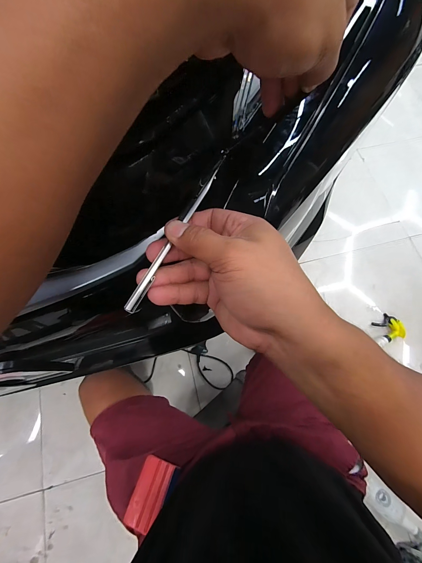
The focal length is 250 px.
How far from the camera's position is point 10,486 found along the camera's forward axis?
0.946m

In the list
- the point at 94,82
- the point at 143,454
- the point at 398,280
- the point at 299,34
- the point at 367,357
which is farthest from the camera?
the point at 398,280

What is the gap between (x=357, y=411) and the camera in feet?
0.553

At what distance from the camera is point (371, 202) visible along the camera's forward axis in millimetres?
1328

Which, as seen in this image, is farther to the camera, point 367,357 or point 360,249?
point 360,249

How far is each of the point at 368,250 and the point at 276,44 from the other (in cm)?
131.9

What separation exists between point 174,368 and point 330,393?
0.919 metres

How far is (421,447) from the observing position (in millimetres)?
160

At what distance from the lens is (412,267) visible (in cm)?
117.3

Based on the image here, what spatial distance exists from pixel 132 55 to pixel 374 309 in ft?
4.195

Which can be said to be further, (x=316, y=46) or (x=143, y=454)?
(x=143, y=454)

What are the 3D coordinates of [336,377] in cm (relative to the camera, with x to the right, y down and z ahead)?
(8.1, 6.2, 16.0)

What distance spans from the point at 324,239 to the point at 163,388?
39.05 inches

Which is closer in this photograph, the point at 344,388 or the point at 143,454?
the point at 344,388

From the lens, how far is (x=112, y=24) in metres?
0.077

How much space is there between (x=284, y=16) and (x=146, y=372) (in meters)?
1.059

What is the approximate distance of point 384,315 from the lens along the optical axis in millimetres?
1092

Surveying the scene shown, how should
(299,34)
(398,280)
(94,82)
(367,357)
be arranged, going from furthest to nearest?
1. (398,280)
2. (367,357)
3. (299,34)
4. (94,82)

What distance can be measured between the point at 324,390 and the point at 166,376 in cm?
92.8

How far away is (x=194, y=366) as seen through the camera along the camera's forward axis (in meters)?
1.024

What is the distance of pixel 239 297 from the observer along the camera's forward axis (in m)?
0.148

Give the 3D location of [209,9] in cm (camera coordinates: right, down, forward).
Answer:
(-0.1, -9.9, 9.1)

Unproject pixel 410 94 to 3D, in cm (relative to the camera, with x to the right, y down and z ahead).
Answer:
(136.1, -127.5, 170.6)
